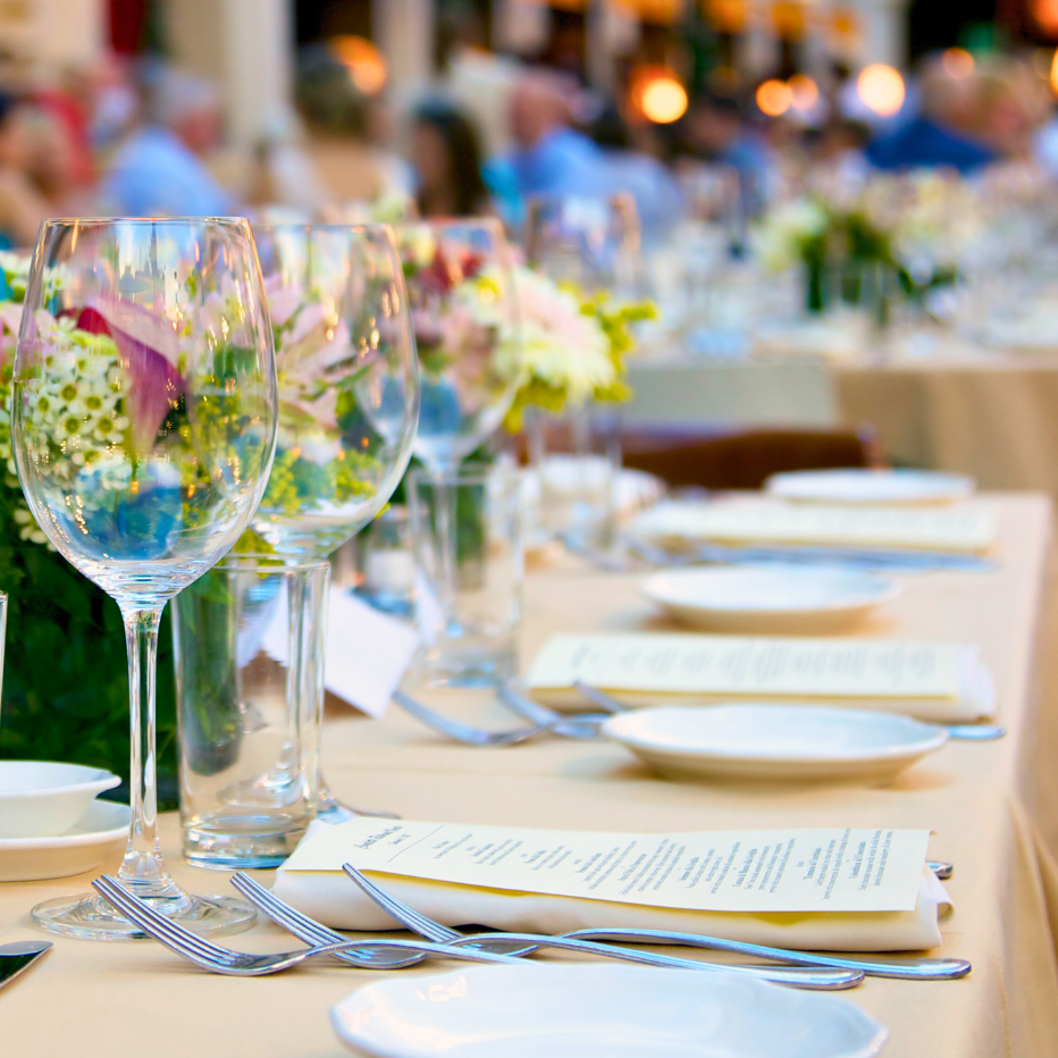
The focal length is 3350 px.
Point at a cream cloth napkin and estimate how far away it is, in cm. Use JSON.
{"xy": [609, 914], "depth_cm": 102.0}
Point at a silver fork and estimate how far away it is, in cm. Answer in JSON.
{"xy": [611, 934], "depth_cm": 100.4}
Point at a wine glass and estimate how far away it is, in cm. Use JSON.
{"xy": [145, 461], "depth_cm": 100.4}
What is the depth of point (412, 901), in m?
1.034
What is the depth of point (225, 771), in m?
1.124
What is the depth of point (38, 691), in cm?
122.8
